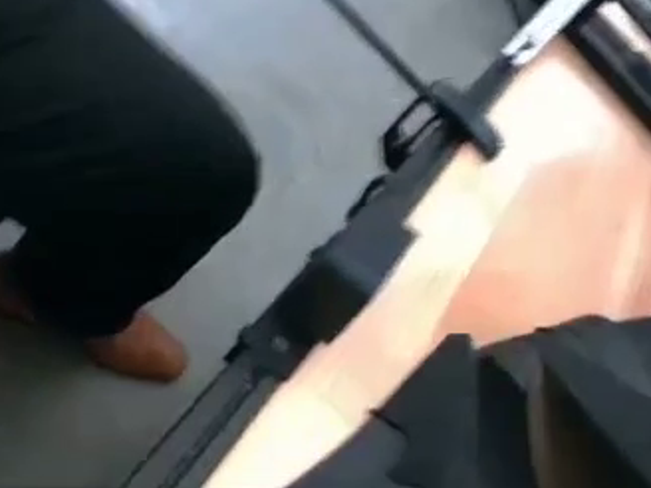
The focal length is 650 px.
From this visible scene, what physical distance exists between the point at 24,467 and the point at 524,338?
0.894m

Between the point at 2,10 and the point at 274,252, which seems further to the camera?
the point at 274,252

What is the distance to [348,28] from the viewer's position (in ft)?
5.895

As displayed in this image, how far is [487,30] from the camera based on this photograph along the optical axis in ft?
7.102

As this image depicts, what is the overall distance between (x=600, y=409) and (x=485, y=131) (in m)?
0.360

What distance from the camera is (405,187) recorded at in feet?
1.164

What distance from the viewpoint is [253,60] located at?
154.2cm

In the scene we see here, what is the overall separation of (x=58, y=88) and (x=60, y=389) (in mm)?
632

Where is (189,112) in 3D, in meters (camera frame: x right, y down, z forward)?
(-0.119, -0.119, 0.610)

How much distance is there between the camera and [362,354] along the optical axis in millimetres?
287

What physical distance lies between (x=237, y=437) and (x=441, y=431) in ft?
0.617

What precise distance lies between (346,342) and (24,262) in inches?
30.68

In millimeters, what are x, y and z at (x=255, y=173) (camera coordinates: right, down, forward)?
(-68, -71, 675)

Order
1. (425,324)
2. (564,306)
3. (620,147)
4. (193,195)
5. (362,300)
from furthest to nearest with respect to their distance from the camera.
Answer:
(193,195), (620,147), (564,306), (425,324), (362,300)

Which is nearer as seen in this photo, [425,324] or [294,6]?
[425,324]

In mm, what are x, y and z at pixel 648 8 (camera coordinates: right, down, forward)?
(995, -731, 1848)

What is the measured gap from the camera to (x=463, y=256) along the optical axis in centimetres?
35.1

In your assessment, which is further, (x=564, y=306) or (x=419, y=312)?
(x=564, y=306)

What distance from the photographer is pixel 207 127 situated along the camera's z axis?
2.042 ft

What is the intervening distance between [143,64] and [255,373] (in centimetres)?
41.0

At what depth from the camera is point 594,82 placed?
55.6cm

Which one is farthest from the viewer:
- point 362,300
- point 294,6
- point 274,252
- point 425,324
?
point 294,6

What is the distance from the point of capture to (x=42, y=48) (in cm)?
53.7
